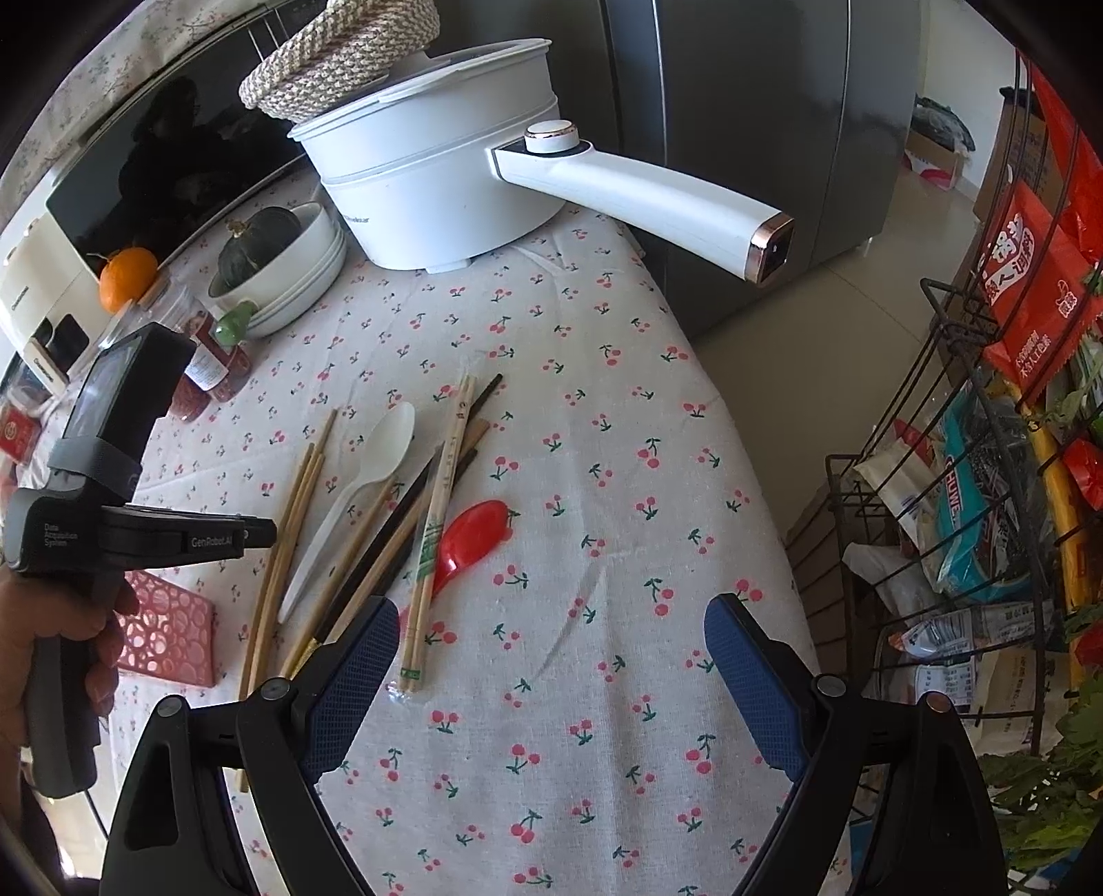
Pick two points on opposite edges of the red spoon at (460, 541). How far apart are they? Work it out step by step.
Actual span ~ 2.5 cm
Edge pixels: (448, 526), (477, 562)
Span in pixels = sqrt((477 - 448)**2 + (562 - 526)**2) = 46 px
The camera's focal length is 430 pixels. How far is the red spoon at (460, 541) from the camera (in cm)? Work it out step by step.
Depth = focal length * actual span / span in pixels = 430 * 2.5 / 46 = 23.4 cm
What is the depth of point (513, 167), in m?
0.230
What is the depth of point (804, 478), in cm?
52.5
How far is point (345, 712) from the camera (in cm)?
7.7
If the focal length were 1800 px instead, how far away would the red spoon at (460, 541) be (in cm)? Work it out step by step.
Depth = focal length * actual span / span in pixels = 1800 * 2.5 / 46 = 97.8 cm
